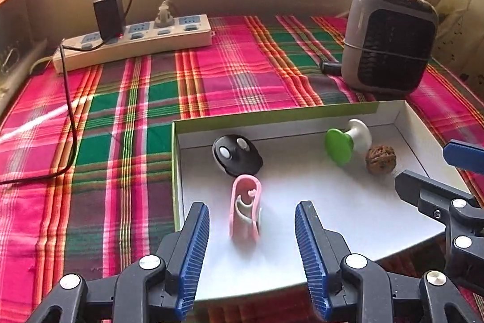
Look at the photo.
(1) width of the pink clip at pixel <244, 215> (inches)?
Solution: 0.9 inches
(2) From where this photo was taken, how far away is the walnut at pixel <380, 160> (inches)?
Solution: 8.8 inches
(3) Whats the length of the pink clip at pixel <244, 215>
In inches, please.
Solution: 1.9 inches
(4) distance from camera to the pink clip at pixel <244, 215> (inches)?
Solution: 7.5 inches
